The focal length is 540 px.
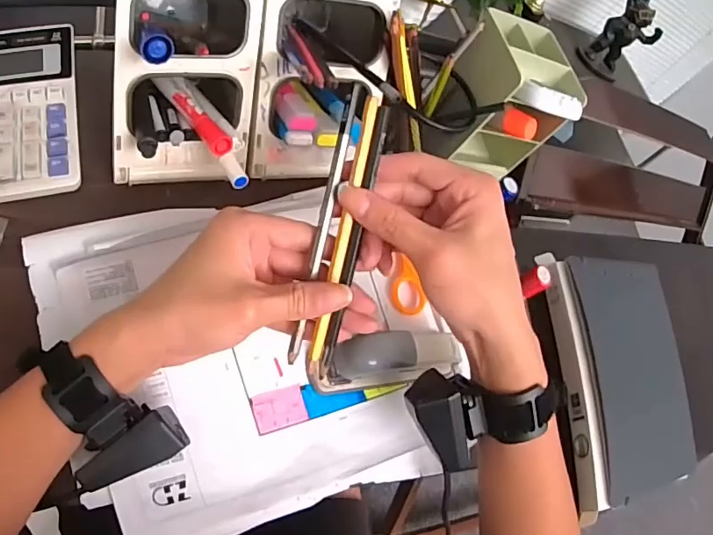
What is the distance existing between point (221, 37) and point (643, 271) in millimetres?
697

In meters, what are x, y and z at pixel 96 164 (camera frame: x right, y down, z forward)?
(-0.204, -0.087, 0.393)

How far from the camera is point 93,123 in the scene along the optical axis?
412 millimetres

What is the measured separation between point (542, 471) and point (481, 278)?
146 mm

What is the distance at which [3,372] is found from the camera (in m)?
0.304

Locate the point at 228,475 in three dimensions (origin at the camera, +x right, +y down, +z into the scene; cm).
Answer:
(-8.3, 13.9, 33.7)

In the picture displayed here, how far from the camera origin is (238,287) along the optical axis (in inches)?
11.34

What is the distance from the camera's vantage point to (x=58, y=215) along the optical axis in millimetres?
361

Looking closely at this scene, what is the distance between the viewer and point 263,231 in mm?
310

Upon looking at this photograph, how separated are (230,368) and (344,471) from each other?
0.112 m

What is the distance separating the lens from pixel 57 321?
328 mm

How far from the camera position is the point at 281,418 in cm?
37.1

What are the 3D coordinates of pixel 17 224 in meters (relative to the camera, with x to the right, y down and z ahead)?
(-0.248, -0.037, 0.346)

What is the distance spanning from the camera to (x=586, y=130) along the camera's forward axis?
143.5 cm

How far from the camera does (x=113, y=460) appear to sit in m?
0.281
